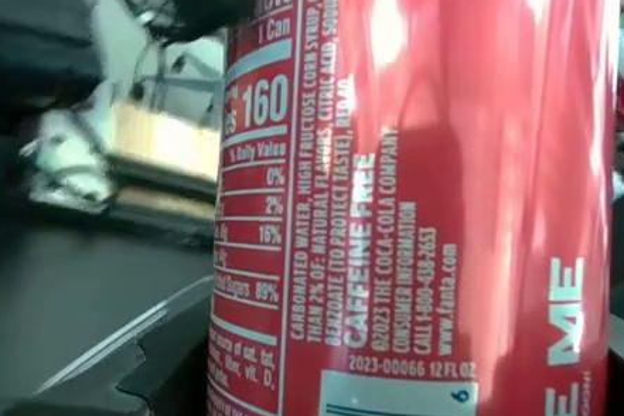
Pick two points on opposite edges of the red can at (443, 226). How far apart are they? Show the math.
True span ≈ 5.7 cm
Opposite edges: (216, 220), (608, 232)
Span in the image = sqrt((608 - 216)^2 + (232 - 220)^2) = 392 px
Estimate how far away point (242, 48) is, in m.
0.068
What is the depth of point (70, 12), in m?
0.271
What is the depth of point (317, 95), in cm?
6.0
